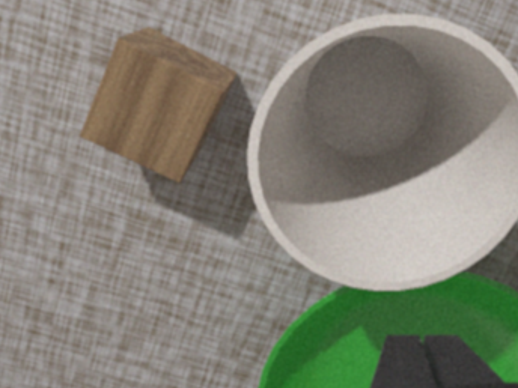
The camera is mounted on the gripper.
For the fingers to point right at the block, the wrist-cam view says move up.
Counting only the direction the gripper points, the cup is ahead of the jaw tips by 15.5 centimetres.
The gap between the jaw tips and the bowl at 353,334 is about 19.3 centimetres.
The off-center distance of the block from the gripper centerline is 8.4 centimetres left.
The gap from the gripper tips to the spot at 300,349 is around 18.7 centimetres.
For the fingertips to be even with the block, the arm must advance 11.6 centimetres.
